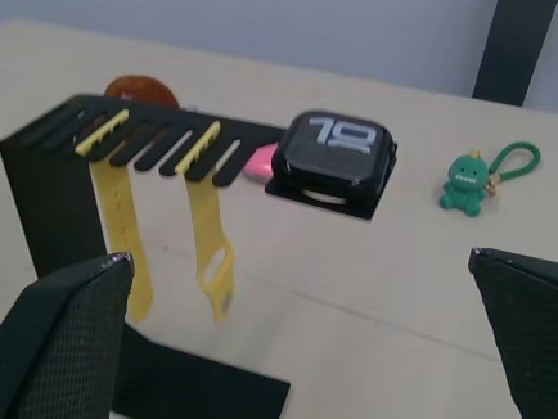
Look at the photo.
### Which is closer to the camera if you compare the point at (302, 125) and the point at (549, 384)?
The point at (549, 384)

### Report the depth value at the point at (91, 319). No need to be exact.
8cm

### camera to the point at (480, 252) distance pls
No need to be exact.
10cm

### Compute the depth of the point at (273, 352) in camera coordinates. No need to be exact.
30cm

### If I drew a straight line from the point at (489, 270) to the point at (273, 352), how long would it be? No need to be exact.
22cm

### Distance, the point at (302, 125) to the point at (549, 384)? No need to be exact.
13cm

